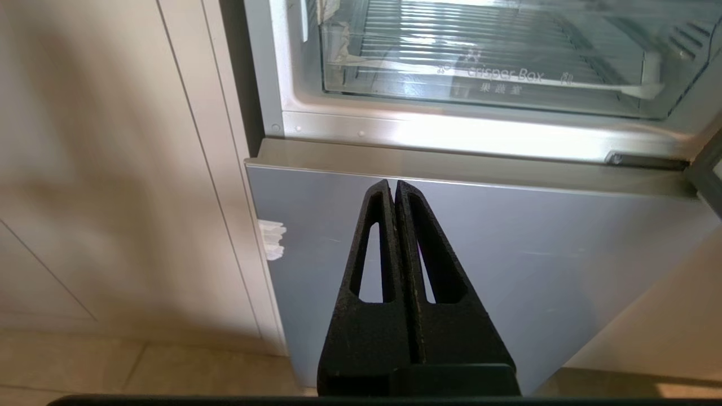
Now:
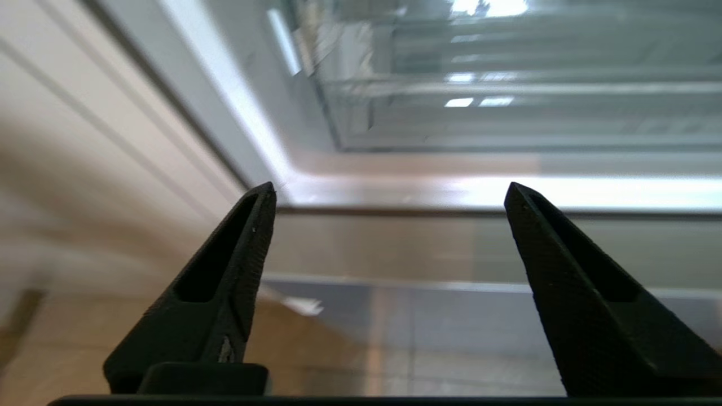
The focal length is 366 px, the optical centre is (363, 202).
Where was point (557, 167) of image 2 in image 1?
[451, 114]
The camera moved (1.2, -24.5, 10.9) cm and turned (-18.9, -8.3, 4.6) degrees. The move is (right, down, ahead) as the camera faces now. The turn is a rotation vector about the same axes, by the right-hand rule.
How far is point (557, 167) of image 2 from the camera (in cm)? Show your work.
Same point in image 1: (451, 114)
Lens distortion: small
Corrected for the turn = (451, 114) rotated by (18.9, 8.3, -4.6) degrees = (515, -51)
Disparity in y = -51 - 167 = -218 px
Pixels from centre = -51 - 202 = -253 px
Depth = (focal length * move down - pixels from centre * move ahead) / disparity = (366 * (-24.5) - (-253) * 10.9) / (-218) = (-8967 - (-2757.7)) / (-218) = -6209.3 / (-218) = 28.5 cm
